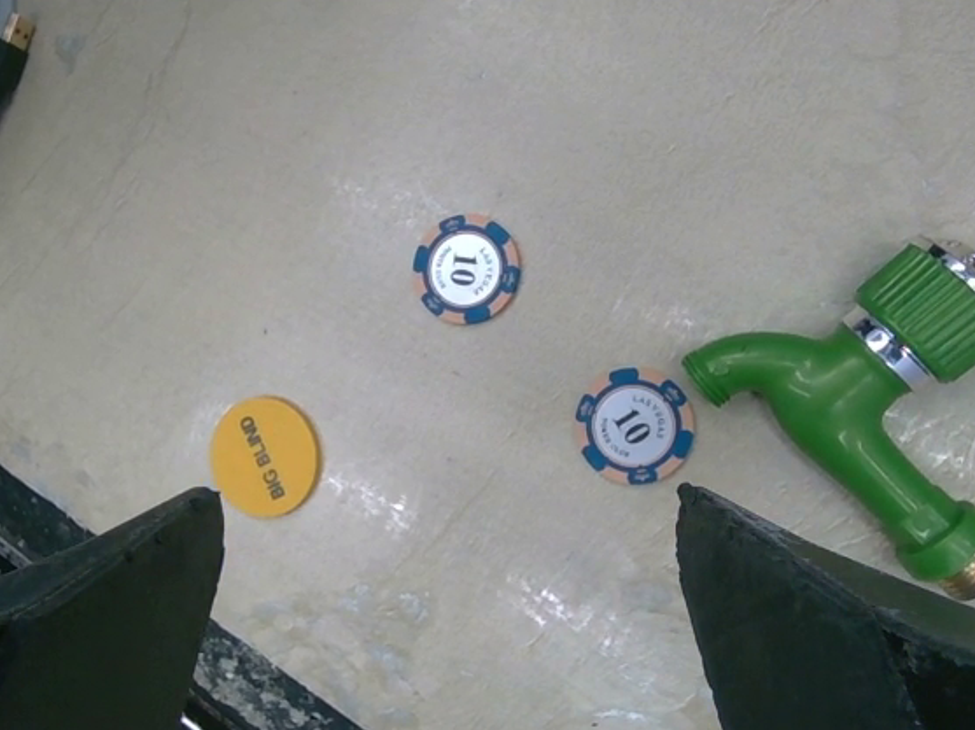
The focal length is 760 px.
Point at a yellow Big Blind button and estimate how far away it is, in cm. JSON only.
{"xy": [263, 449], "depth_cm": 30.1}
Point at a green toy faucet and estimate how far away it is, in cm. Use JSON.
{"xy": [933, 321], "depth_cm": 20.6}
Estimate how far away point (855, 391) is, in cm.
22.1
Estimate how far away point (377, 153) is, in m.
0.290
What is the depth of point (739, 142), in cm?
25.4
